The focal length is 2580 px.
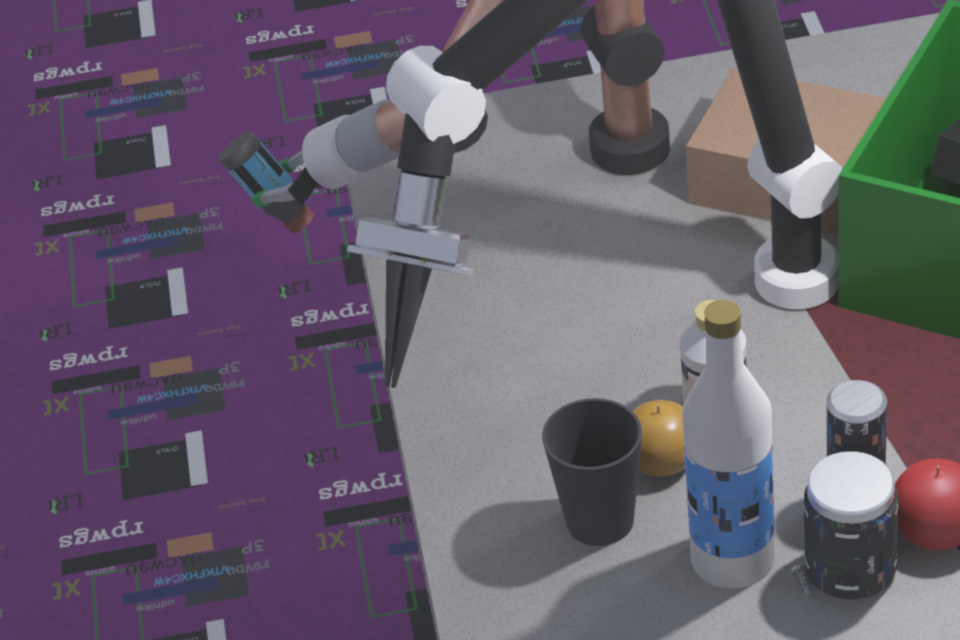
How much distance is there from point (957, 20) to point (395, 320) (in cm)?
70.2

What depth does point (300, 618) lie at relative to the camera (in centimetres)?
331.5

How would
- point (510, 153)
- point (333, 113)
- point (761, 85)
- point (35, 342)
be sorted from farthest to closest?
point (333, 113)
point (35, 342)
point (510, 153)
point (761, 85)

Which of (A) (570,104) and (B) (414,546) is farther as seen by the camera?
(B) (414,546)

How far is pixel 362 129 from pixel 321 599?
101.8cm

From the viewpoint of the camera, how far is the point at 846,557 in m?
2.234

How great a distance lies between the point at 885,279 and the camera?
2.501 meters

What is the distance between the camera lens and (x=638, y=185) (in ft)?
8.936

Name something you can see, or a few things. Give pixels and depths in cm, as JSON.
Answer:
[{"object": "jar", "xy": [850, 525], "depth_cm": 221.1}]

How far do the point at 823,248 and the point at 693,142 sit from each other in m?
0.181

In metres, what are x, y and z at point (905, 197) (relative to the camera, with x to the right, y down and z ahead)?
(0.399, -0.115, 2.420)

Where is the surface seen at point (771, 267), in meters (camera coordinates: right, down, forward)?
(0.289, -0.052, 2.556)

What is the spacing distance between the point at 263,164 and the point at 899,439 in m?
0.693

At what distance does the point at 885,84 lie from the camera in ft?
9.218

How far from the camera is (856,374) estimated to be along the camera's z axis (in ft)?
8.151

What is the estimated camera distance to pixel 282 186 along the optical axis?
2.611 metres

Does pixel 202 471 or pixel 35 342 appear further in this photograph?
pixel 35 342

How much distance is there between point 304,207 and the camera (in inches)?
103.77
